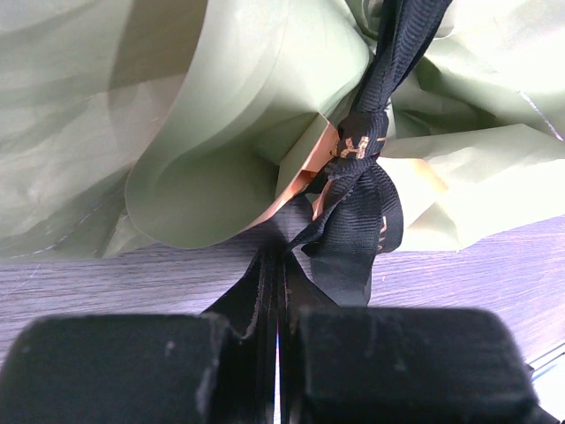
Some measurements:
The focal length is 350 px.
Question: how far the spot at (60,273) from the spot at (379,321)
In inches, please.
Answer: 4.3in

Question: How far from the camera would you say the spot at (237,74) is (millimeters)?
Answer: 76mm

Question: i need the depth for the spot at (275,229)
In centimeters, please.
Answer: 15.1cm

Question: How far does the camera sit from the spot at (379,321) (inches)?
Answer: 1.3in

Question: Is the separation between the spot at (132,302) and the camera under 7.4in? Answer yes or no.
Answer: yes

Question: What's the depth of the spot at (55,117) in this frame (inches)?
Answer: 3.7in

